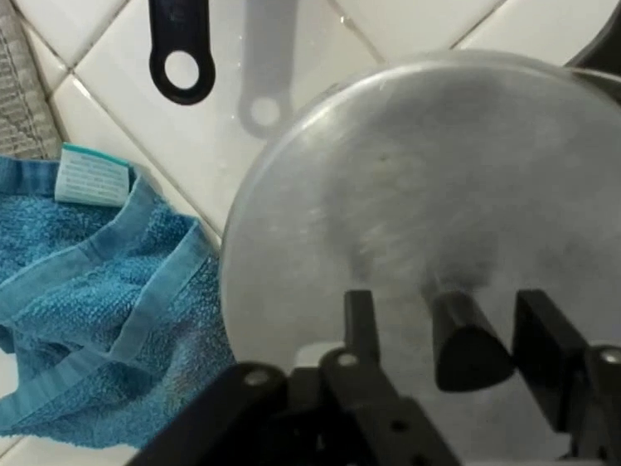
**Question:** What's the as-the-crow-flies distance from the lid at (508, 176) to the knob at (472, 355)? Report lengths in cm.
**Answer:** Approx. 5.5 cm

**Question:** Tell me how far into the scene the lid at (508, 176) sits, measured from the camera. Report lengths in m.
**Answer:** Approx. 0.181 m

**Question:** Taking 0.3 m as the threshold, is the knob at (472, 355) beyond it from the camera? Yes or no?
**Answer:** No

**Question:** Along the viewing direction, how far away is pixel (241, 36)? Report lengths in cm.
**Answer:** Approx. 27.0 cm

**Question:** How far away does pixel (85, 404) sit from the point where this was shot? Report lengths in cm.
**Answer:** Approx. 30.9 cm

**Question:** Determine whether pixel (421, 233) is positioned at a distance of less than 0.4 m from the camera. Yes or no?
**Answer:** Yes

